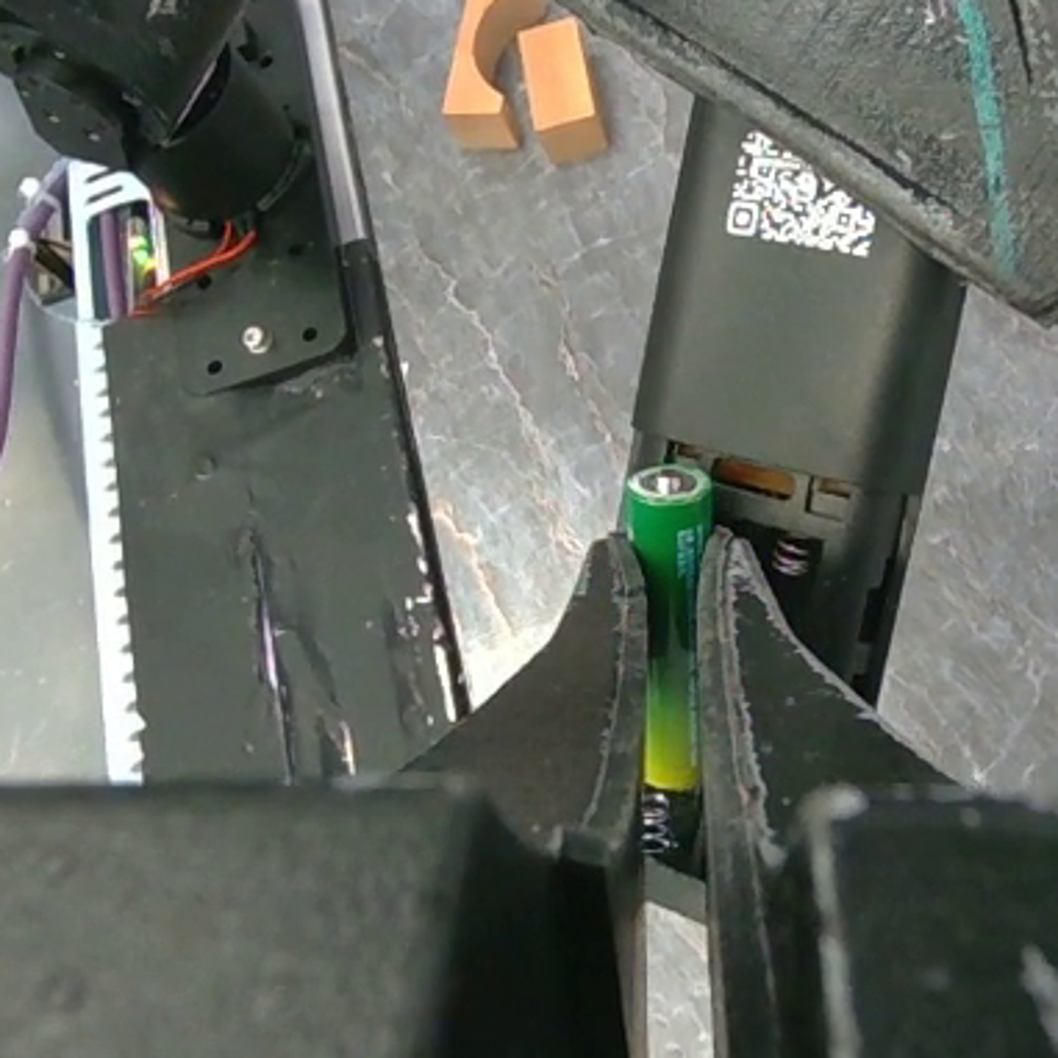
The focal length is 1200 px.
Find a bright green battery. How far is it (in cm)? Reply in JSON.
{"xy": [667, 495], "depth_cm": 13.9}
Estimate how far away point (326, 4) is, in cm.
54.1
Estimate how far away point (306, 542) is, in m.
0.44
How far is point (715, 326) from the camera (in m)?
0.15
